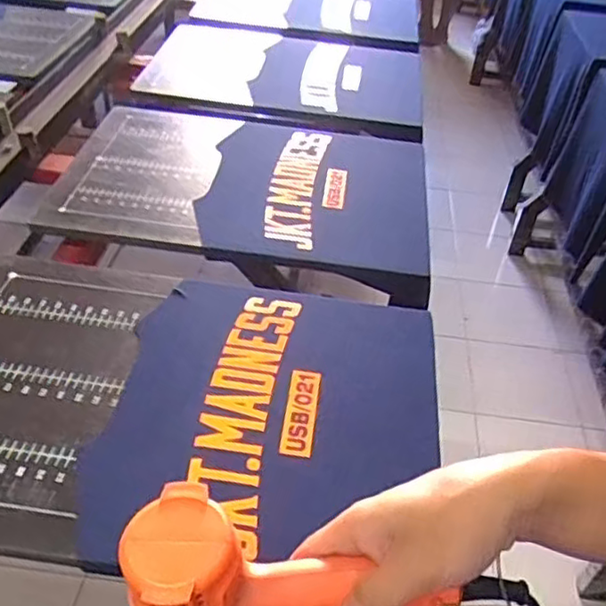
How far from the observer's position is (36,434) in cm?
67.8

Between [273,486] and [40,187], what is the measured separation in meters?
0.706

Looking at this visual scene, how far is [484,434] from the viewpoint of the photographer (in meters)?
1.865

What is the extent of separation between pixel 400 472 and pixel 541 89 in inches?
78.82

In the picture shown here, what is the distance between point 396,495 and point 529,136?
2484 mm

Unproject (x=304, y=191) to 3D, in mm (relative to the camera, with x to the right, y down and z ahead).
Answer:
(2, -195, 1107)

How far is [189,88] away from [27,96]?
1.681 feet

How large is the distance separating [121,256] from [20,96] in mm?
646

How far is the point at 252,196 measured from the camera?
3.479 ft

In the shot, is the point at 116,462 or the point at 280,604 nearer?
the point at 280,604

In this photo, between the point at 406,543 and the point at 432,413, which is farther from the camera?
the point at 432,413

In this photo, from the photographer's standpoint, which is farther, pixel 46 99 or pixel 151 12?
pixel 151 12

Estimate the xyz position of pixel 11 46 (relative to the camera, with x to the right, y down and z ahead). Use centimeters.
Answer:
(-67.6, -59.4, 147.4)

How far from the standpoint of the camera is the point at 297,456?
0.682 meters

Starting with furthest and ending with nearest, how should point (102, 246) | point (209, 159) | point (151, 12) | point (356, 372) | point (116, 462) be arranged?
point (151, 12)
point (209, 159)
point (102, 246)
point (356, 372)
point (116, 462)

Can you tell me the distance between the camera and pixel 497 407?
6.823ft

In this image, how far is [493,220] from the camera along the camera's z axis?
2817 millimetres

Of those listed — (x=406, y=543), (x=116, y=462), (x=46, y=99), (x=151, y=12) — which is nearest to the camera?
(x=406, y=543)

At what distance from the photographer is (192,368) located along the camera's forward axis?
0.752m

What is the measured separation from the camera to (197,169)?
112.6 cm

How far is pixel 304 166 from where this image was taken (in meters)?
1.189

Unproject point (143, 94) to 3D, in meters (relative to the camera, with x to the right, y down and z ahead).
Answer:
(-0.359, -0.467, 1.428)

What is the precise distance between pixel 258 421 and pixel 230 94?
50.03 inches
